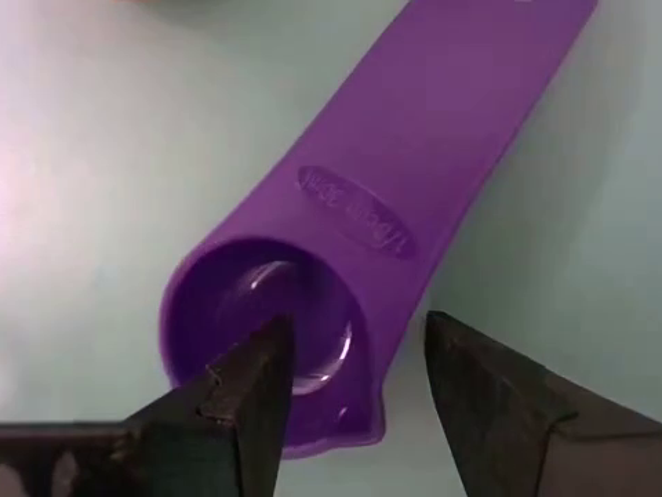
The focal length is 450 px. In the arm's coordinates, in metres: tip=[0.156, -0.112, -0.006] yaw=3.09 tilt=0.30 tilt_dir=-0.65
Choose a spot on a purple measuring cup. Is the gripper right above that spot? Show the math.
Purple measuring cup: pixel (330, 235)
Where the gripper would land: (363, 325)
Offset right in the picture ≈ -0.005 m
Offset up in the picture ≈ 0.024 m
Picture right, in the arm's axes = (cos(yaw), sin(yaw)) = (cos(3.09), sin(3.09)) = (-0.999, 0.052)
Picture up, in the arm's axes = (-sin(yaw), cos(yaw)) = (-0.052, -0.999)
Move = offset right * picture right + offset up * picture up = -0.005 * (-0.999, 0.052) + 0.024 * (-0.052, -0.999) = (0.004, -0.024) m
New position = tip + move = (0.156, -0.112) + (0.004, -0.024) = (0.160, -0.136) m
Distance to move = sqrt(0.004^2 + (-0.024)^2) = 0.024 m
Lined up (within 0.02 m)? 0.024 >= 0.02, so no
